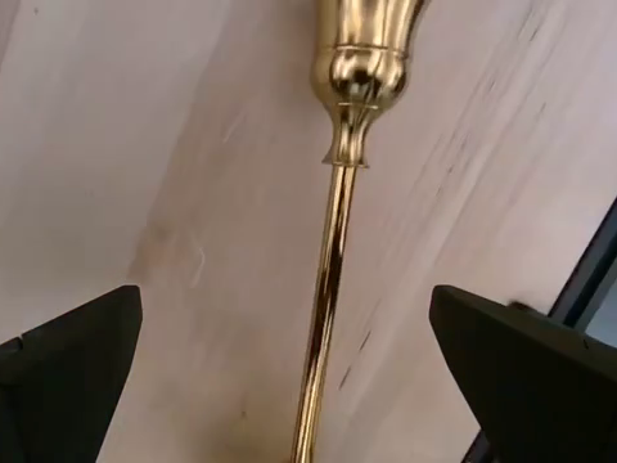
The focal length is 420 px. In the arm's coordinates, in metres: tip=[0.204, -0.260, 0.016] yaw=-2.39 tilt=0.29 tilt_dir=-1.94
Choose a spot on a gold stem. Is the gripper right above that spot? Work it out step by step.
Gold stem: at (342, 185)
Going straight down, the gripper lands at: (263, 277)
Gap right in the image ~ 0.017 m
Gap up in the image ~ 0.031 m
Image right, in the arm's axes = (cos(yaw), sin(yaw)) = (cos(-2.39), sin(-2.39)) = (-0.731, -0.683)
Image up, in the arm's axes = (-sin(yaw), cos(yaw)) = (0.683, -0.731)
Move = gap right * image right + gap up * image up = 0.017 * (-0.731, -0.683) + 0.031 * (0.683, -0.731) = (0.009, -0.034) m
New position = tip + move = (0.204, -0.260) + (0.009, -0.034) = (0.213, -0.294) m
Length of the move = sqrt(0.009**2 + (-0.034)**2) = 0.035 m
Lined up (within 0.02 m)? 0.035 >= 0.02, so no
